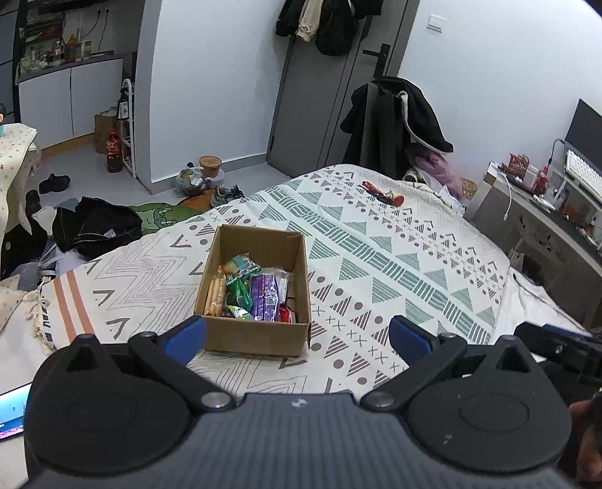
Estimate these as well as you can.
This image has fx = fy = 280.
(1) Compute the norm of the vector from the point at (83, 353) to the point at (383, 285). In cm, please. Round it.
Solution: Approximately 56 cm
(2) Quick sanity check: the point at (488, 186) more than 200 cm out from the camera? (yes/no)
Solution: No
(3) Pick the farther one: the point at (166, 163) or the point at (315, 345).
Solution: The point at (166, 163)
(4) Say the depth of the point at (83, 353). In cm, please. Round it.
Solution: Approximately 7 cm
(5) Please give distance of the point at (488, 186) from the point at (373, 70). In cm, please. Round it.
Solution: Approximately 94 cm
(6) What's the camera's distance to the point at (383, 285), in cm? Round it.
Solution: Approximately 57 cm
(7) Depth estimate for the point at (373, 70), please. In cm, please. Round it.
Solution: Approximately 126 cm
